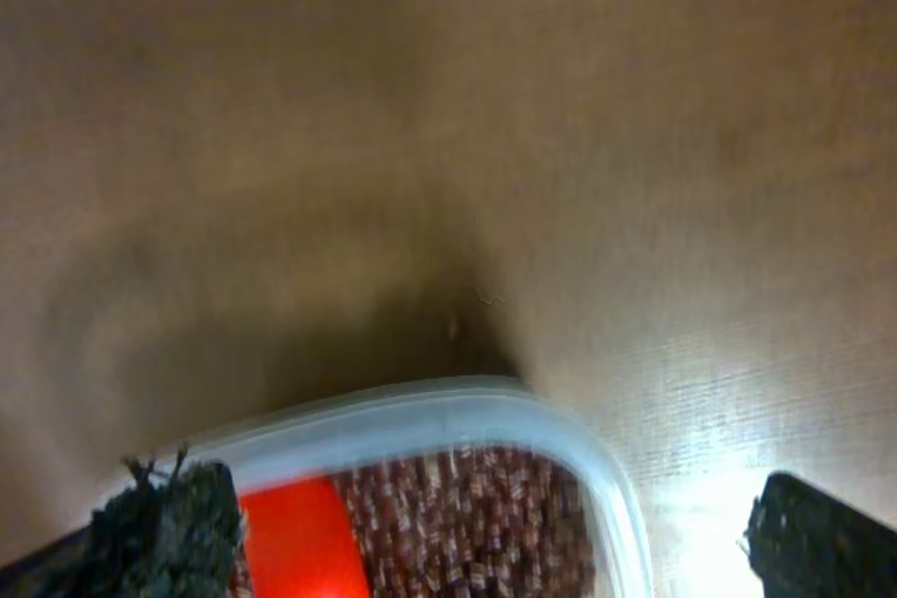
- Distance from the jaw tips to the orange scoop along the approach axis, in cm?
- 4.4 cm from the fingertips.
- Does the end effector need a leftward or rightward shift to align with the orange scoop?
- Hmm, left.
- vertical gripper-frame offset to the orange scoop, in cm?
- Estimate: 7.2 cm down.
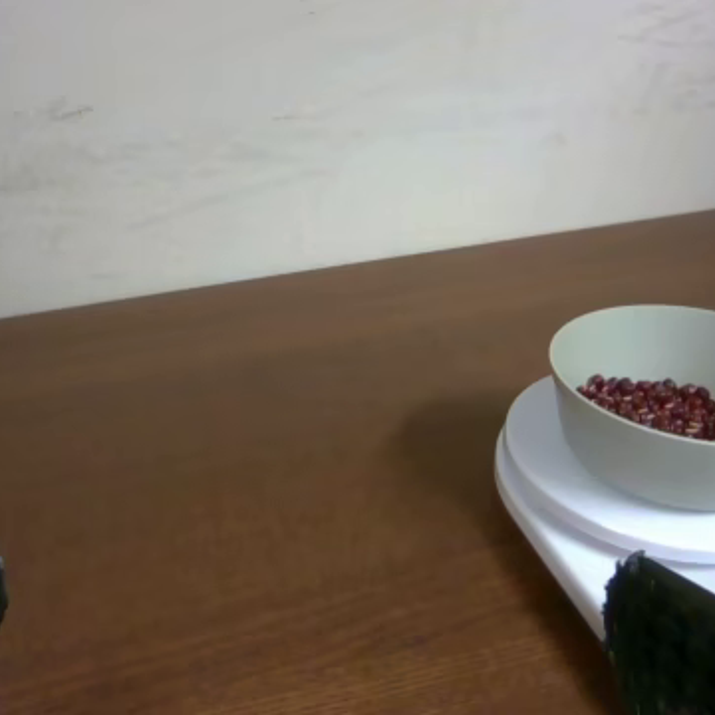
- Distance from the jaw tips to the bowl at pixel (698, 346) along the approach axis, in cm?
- 23.2 cm from the fingertips.
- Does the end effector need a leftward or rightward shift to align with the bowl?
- Hmm, right.
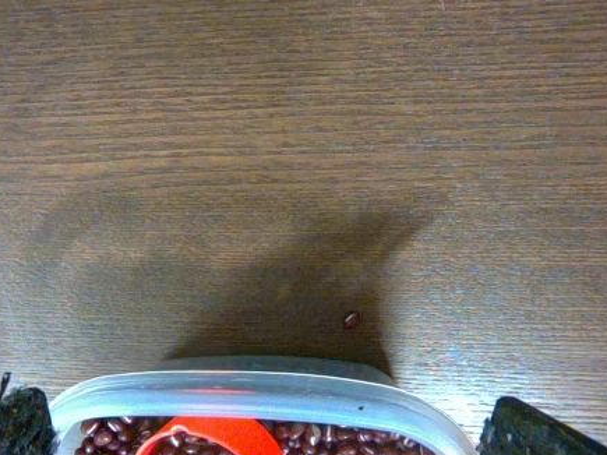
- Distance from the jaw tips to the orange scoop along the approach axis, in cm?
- 4.6 cm from the fingertips.
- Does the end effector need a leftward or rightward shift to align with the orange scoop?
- Hmm, left.
